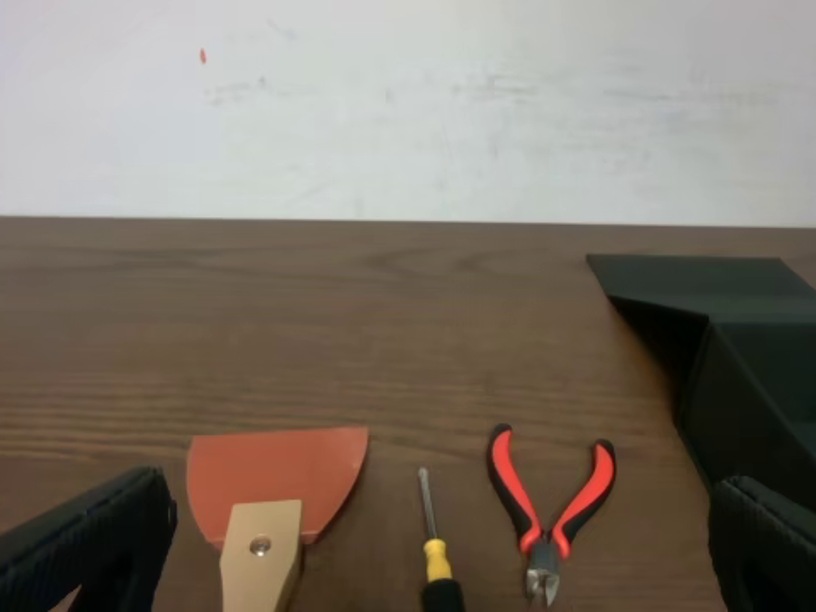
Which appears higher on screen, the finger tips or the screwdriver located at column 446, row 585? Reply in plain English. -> In the picture, the finger tips appear higher than the screwdriver located at column 446, row 585.
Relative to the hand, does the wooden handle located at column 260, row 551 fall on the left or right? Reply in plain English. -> I'd say left.
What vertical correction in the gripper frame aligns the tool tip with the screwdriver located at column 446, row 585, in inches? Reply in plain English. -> You'd move 5.7 inches down.
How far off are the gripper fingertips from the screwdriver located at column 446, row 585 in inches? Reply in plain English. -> Distance is 6.8 inches.
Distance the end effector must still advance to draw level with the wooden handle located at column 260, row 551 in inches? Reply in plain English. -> Roughly 4.3 inches ahead of the tips.
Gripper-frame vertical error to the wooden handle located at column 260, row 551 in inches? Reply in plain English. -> I'd say 5.6 inches down.
